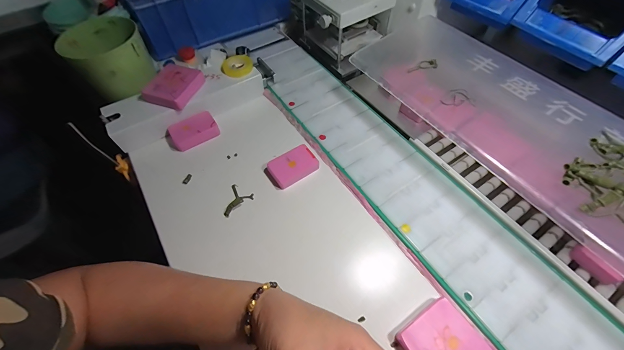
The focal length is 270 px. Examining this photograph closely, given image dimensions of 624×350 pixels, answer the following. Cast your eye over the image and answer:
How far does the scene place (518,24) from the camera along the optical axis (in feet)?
1.226

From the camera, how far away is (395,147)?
16.92 inches

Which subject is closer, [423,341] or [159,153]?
[423,341]

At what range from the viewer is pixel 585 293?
0.313 meters

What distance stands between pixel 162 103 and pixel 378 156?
35.8 centimetres

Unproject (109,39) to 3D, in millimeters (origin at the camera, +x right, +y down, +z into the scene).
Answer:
(-369, -248, 501)

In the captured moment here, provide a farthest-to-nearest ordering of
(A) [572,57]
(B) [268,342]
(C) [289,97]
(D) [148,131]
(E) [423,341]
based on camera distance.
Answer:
(C) [289,97], (D) [148,131], (A) [572,57], (E) [423,341], (B) [268,342]

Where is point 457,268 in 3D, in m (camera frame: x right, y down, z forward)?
(0.174, 0.111, 0.328)

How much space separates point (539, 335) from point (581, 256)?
117mm

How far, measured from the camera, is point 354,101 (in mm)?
491

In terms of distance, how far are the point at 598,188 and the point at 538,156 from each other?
0.092 metres

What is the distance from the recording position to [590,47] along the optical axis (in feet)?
1.094

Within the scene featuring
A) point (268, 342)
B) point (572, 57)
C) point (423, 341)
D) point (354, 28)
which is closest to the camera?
point (268, 342)

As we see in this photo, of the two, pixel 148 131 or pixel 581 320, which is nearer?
pixel 581 320

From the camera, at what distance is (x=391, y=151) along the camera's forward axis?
42.5 cm

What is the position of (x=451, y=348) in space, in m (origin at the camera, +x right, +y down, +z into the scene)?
(0.139, 0.173, 0.274)

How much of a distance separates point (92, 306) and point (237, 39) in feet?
1.906

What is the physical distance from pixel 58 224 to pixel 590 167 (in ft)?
4.720

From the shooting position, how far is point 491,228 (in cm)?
35.4

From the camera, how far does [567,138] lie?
0.324m

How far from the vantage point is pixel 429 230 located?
35.4 cm

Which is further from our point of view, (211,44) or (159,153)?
(211,44)

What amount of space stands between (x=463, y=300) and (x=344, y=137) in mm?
269
